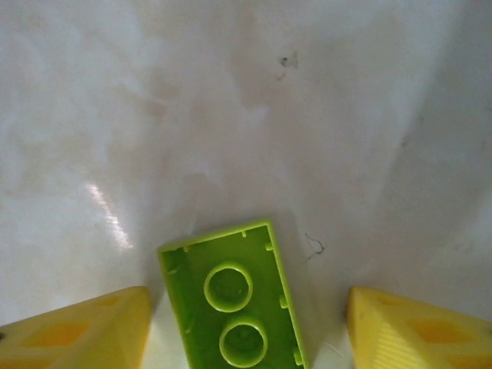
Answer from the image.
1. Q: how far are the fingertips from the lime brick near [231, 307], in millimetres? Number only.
12
